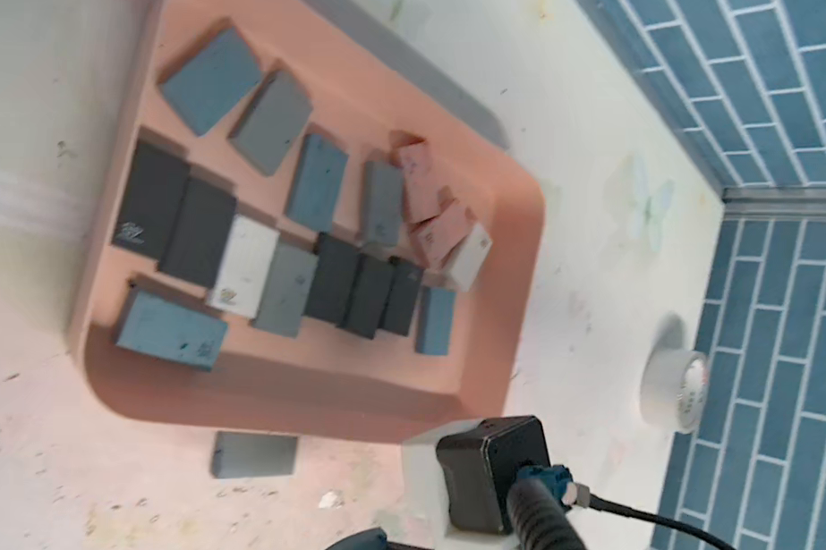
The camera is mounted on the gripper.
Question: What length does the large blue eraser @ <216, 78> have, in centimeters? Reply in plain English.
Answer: The real-world length of the large blue eraser @ <216, 78> comes to approximately 4.6 centimetres.

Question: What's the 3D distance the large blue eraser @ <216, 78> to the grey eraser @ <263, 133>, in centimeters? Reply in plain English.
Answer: The grey eraser @ <263, 133> lies at a distance from the large blue eraser @ <216, 78> of about 3.1 centimetres.

